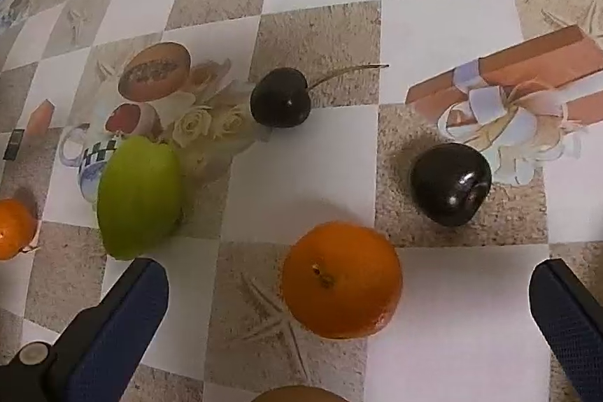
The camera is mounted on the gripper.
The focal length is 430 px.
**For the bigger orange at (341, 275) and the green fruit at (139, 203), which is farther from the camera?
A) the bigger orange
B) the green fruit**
B

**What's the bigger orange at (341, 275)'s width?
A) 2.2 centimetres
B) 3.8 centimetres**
B

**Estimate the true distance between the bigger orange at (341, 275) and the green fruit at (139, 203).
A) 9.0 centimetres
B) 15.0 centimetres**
A

